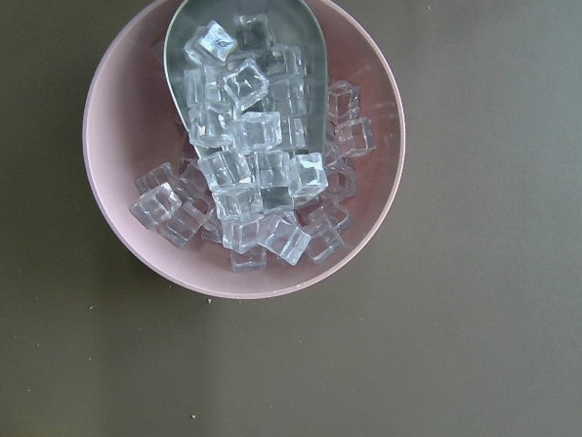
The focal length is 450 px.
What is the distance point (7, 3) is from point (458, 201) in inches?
15.93

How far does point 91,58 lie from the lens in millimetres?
368

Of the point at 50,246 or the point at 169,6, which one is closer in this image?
the point at 169,6

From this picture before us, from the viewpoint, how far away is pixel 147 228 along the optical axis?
1.018ft

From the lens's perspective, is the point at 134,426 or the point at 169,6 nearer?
the point at 169,6

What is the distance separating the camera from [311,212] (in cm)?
32.6

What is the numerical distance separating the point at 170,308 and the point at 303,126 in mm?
193

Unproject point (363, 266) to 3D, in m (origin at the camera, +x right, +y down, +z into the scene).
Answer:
(0.061, 0.040, 0.381)

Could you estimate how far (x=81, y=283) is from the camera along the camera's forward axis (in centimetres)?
37.6

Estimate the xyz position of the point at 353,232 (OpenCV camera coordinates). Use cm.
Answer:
(4.2, 0.9, 30.5)

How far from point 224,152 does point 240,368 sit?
19.4cm

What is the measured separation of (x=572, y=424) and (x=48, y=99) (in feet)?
1.716

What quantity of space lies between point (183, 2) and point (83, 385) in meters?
0.311

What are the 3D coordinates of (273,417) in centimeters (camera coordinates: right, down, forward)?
(-1.5, 16.9, 38.5)

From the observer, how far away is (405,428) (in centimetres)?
38.8

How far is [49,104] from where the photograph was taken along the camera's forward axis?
369mm

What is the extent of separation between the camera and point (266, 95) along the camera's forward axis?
285 mm

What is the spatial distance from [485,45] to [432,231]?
0.161m

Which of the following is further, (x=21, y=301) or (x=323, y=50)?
(x=21, y=301)

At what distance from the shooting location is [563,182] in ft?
1.250

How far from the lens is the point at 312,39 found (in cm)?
27.1
